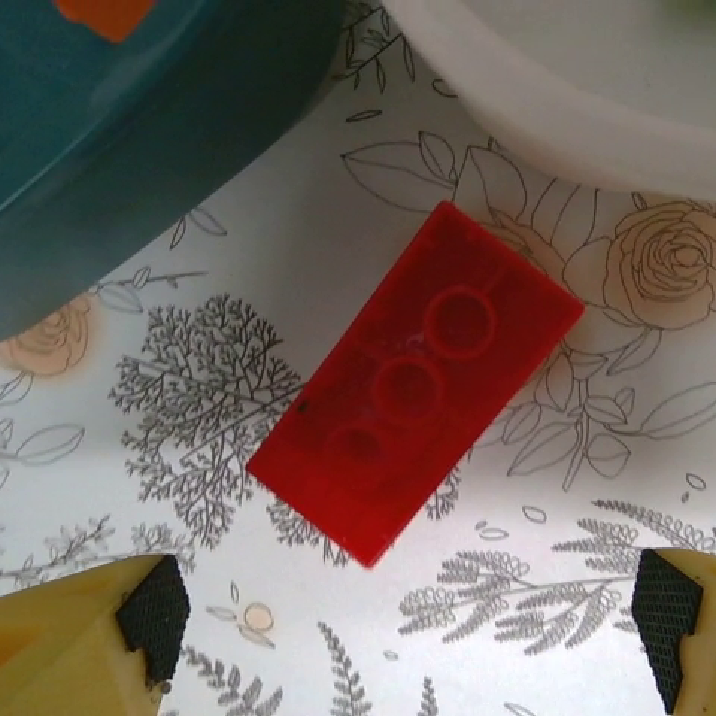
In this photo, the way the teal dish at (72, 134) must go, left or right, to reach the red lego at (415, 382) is right.
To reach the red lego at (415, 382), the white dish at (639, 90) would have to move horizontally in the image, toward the left.
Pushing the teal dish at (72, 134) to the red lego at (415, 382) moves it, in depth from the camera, farther
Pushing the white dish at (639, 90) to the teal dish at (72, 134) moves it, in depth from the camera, closer
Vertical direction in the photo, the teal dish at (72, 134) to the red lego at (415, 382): down.
